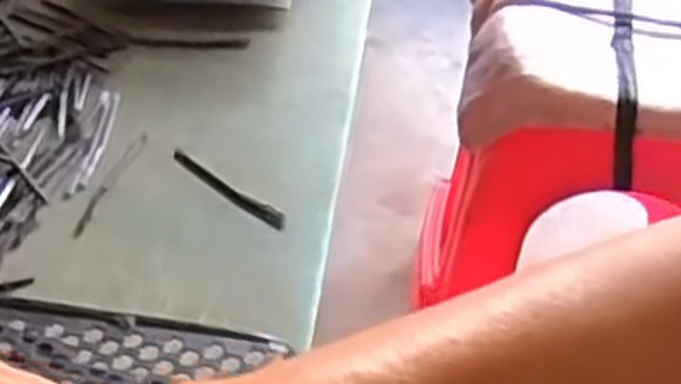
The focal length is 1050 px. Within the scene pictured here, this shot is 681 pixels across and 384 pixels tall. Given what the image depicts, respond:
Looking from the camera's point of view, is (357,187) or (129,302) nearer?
(129,302)

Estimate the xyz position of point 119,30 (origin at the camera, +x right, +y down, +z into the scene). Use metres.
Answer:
(-0.162, -0.119, 0.773)

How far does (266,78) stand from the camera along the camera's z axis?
29.48 inches

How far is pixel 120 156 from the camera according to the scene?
0.66 metres

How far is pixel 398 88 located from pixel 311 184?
118.5 centimetres

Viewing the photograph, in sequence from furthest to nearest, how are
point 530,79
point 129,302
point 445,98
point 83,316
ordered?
point 445,98 → point 530,79 → point 129,302 → point 83,316

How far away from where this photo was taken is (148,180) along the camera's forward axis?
65.3 centimetres

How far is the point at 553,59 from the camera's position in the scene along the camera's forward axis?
40.50 inches

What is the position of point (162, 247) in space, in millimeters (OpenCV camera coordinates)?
(-102, 32, 605)

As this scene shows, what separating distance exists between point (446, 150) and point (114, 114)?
3.395 ft

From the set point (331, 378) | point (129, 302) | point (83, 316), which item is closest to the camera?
point (331, 378)

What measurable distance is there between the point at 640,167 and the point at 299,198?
1.612 feet

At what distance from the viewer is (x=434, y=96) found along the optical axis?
180.2cm

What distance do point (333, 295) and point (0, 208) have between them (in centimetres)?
87.4

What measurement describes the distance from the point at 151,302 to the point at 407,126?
1.17 m

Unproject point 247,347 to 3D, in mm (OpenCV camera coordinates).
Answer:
(-38, 64, 438)

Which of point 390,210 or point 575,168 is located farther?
point 390,210

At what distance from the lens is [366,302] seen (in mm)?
1481

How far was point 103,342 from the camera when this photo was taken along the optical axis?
0.44 m

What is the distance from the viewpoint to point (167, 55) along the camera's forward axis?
76.2 cm

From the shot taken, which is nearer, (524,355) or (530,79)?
(524,355)

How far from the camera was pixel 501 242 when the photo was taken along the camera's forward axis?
105.7 centimetres

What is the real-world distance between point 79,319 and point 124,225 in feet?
0.55
